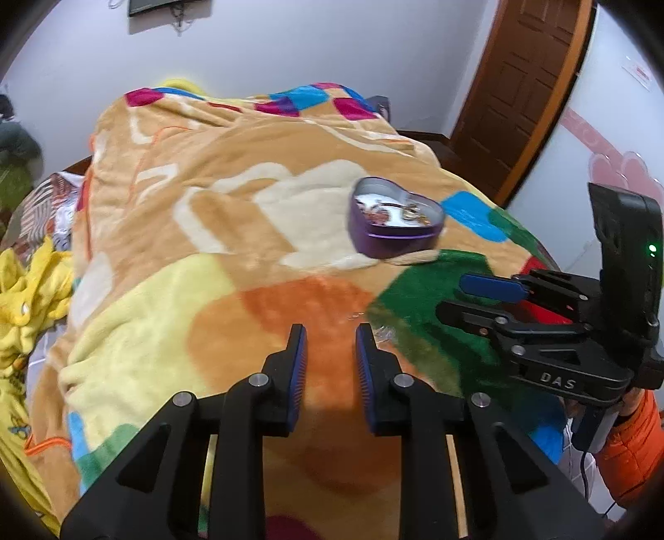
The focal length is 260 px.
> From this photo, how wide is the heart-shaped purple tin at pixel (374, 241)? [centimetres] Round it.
9
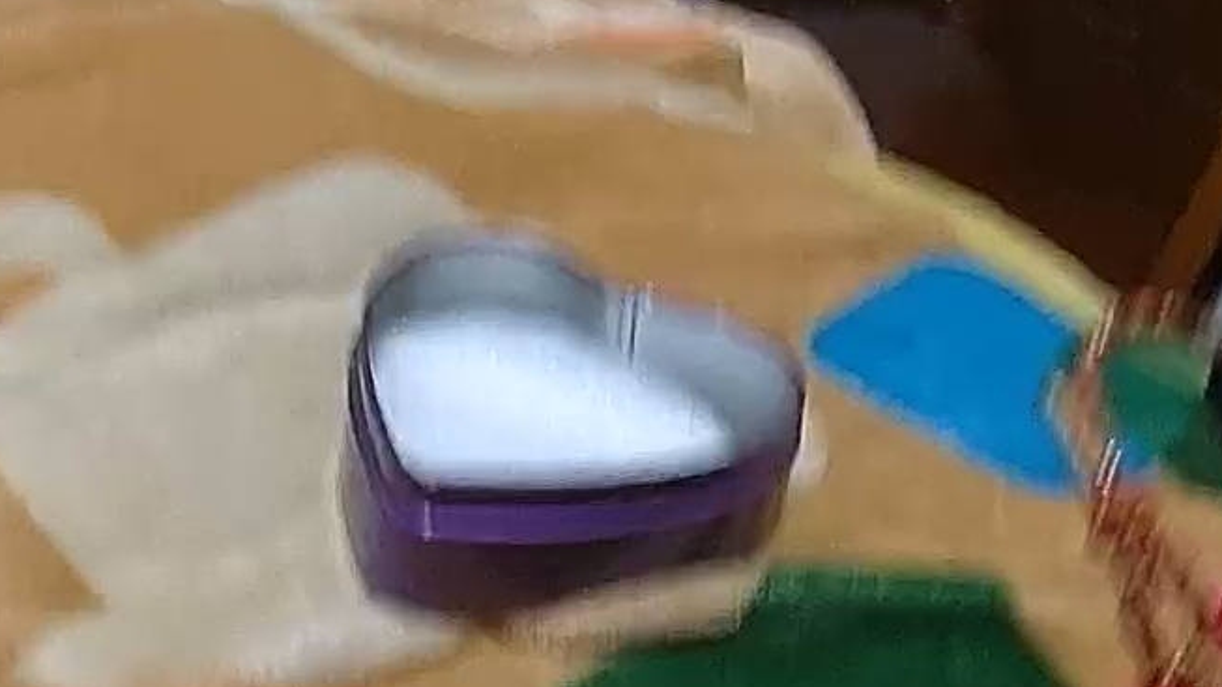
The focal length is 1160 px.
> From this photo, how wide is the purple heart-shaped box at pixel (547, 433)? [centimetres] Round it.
9
